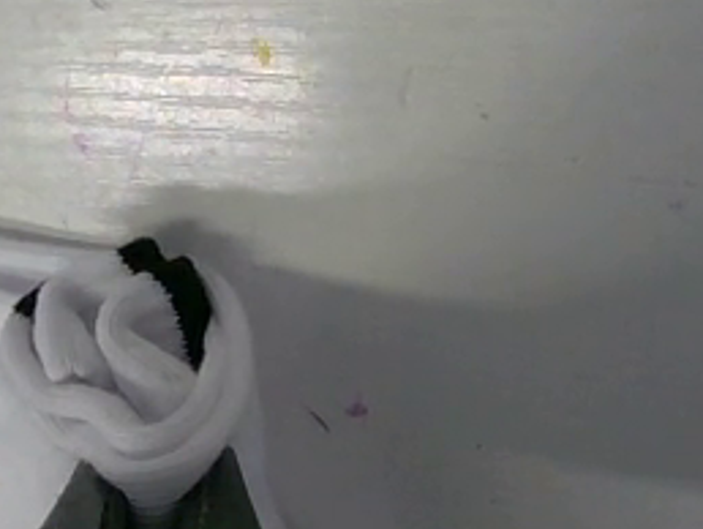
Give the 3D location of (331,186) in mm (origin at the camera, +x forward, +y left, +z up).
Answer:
(140, 3, 10)

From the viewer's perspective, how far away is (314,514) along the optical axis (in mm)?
170

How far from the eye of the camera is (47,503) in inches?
7.27

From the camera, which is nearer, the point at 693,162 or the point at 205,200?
the point at 693,162

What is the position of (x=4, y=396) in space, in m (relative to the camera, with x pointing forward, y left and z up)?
(0.174, 0.059, -0.022)

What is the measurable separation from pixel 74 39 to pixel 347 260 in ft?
0.15

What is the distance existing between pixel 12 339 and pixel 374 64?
0.214 ft

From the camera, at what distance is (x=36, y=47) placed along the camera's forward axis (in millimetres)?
143

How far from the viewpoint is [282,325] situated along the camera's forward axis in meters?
0.15

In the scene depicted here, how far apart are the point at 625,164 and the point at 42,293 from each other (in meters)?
0.08

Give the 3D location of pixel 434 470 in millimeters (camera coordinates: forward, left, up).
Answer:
(158, -12, -30)

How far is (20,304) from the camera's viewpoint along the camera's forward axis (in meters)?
0.16

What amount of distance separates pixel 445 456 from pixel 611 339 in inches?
1.24

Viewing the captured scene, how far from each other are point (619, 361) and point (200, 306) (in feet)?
0.18

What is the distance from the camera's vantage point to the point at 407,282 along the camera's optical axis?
0.14m

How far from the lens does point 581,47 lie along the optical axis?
122 millimetres

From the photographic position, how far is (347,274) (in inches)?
5.74

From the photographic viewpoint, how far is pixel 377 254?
143mm

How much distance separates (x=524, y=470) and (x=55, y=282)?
0.07 metres
